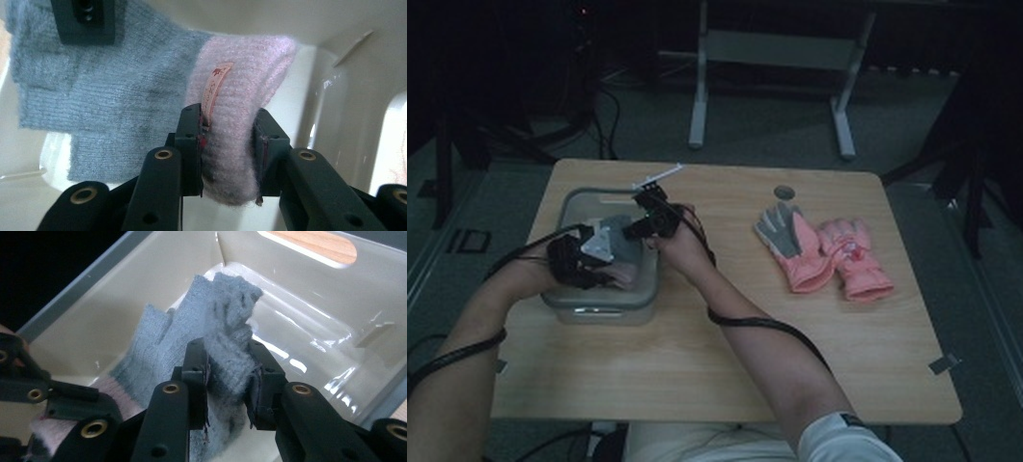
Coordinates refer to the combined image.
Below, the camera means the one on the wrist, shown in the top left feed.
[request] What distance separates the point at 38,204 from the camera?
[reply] Roughly 16.8cm from the viewpoint.
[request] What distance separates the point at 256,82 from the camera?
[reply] Roughly 9.0cm from the viewpoint.
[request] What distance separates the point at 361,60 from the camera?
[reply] Roughly 13.1cm from the viewpoint.
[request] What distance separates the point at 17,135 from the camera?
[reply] Roughly 18.1cm from the viewpoint.
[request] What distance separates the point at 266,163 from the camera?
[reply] Roughly 7.4cm from the viewpoint.
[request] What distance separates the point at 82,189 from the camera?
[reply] Roughly 5.6cm from the viewpoint.
